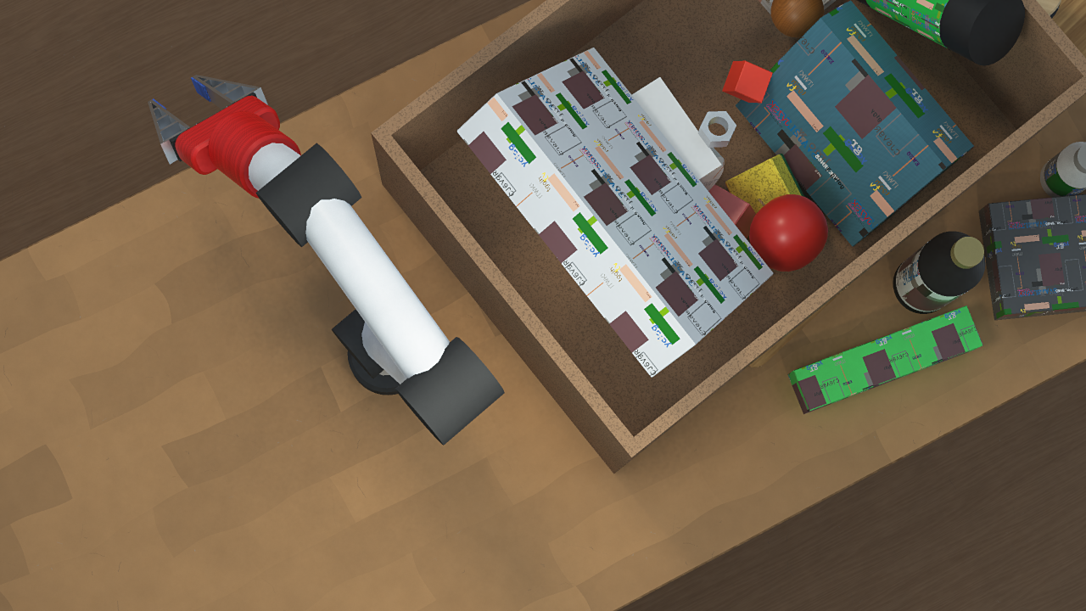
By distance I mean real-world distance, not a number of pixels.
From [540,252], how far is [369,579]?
392mm

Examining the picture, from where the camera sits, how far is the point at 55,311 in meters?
1.95

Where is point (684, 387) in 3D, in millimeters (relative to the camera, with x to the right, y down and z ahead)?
(151, 88, 1952)

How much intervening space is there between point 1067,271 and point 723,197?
38.3 centimetres

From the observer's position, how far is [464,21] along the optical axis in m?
2.65

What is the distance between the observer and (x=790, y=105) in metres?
1.92

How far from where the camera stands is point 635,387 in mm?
1950

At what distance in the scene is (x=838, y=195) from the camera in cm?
193.4

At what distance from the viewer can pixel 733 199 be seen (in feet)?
6.25

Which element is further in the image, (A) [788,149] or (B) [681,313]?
(A) [788,149]

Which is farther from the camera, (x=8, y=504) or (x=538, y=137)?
(x=8, y=504)

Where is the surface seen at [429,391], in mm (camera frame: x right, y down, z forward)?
(-94, 72, 1516)

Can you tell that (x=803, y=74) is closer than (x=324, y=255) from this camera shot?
No

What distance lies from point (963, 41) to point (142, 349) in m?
0.90

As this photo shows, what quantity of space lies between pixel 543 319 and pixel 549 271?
0.171 feet

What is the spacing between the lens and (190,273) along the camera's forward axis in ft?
6.42

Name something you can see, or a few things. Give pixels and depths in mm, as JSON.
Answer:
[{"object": "box", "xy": [616, 206], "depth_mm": 1688}, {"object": "block", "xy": [747, 81], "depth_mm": 1912}]

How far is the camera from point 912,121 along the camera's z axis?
72.41 inches
